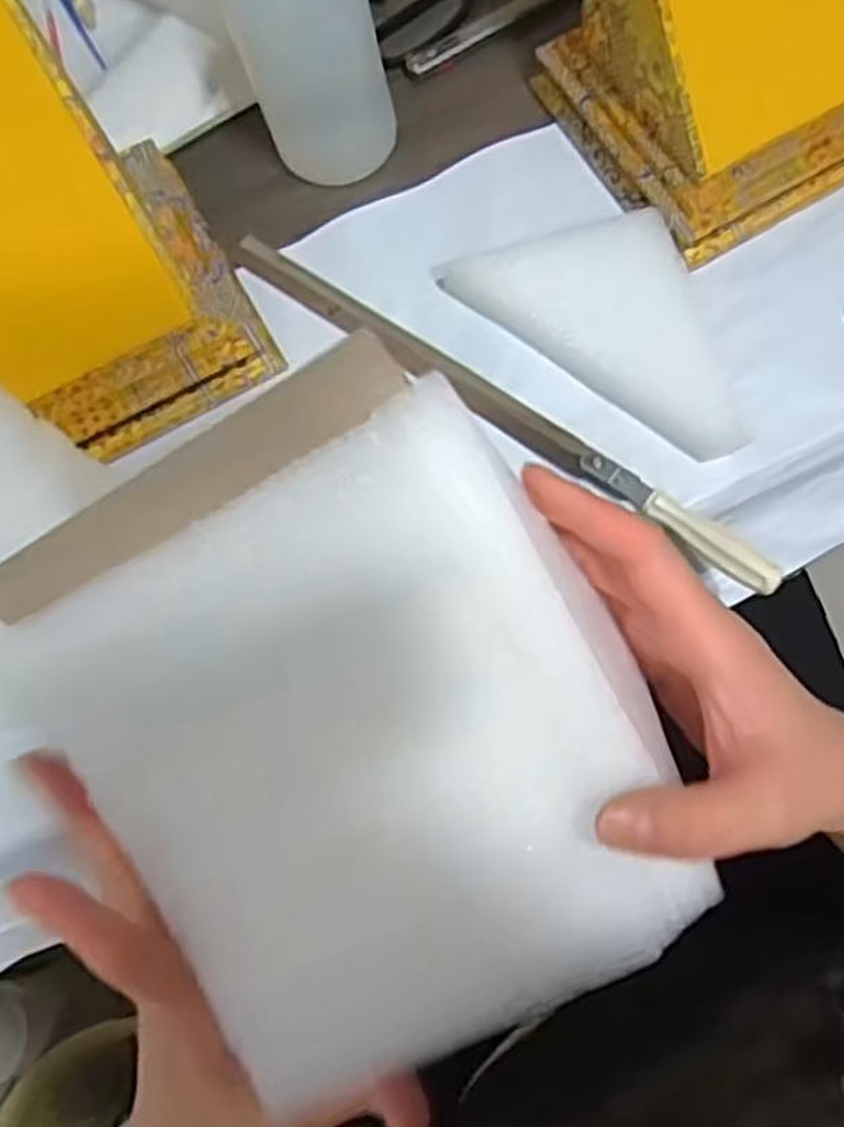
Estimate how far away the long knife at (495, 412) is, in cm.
51.1
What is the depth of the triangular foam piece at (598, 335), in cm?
51.4
